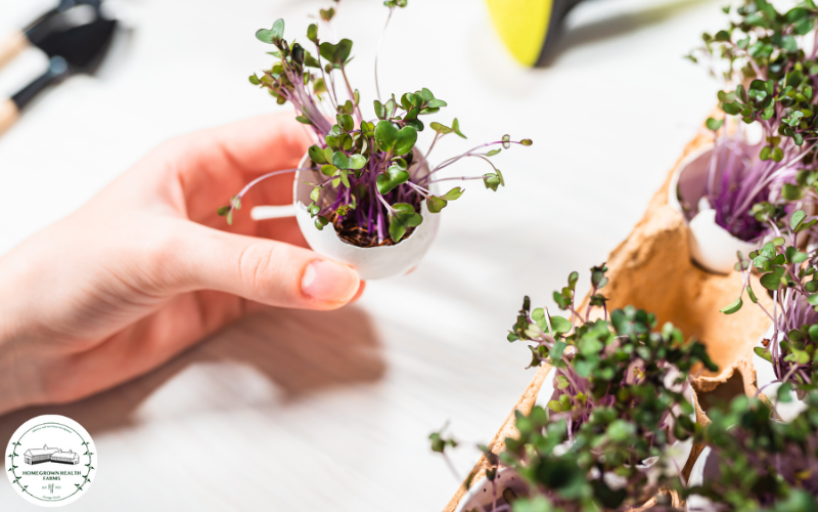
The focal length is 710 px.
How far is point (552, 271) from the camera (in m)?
0.286
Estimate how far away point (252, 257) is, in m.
0.210
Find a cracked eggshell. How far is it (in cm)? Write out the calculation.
Location: (358, 254)
Endpoints: (296, 211), (422, 256)
Size in pixels = √((422 - 296)² + (256 - 211)²) = 134 px
Physical size ≈ 4.2 cm
Depth = focal length · physical size / size in pixels = 710 · 4.2 / 134 = 22.3 cm
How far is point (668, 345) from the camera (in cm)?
16.6
